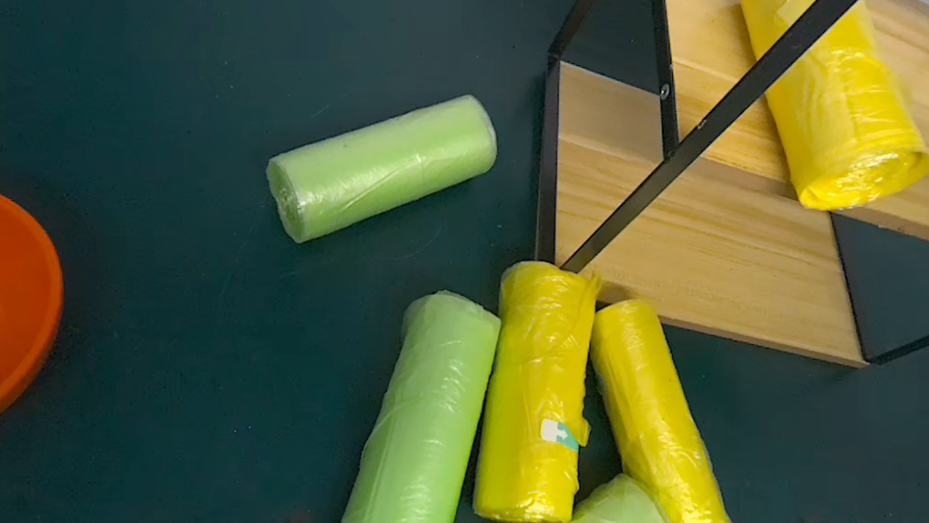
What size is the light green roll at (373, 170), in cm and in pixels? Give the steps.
Actual span ≈ 13.9 cm
Edges: (276, 203), (493, 131)
Span in pixels = √((493 - 276)² + (203 - 131)²) = 229 px
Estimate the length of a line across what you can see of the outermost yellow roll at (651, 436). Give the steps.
Actual span ≈ 4.6 cm
Edges: (618, 448), (694, 421)
Span in pixels = √((694 - 618)² + (448 - 421)²) = 81 px
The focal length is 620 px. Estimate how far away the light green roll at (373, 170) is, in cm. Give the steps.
Distance = focal length × actual span / span in pixels = 620 × 13.9 / 229 = 37.6 cm
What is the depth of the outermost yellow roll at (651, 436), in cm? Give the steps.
Distance = focal length × actual span / span in pixels = 620 × 4.6 / 81 = 35.2 cm
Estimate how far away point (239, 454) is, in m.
0.309
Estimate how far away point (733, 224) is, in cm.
50.5
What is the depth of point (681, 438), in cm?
35.1
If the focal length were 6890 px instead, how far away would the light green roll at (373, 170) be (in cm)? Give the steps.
Distance = focal length × actual span / span in pixels = 6890 × 13.9 / 229 = 418.2 cm
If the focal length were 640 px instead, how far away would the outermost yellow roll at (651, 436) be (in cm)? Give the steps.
Distance = focal length × actual span / span in pixels = 640 × 4.6 / 81 = 36.3 cm
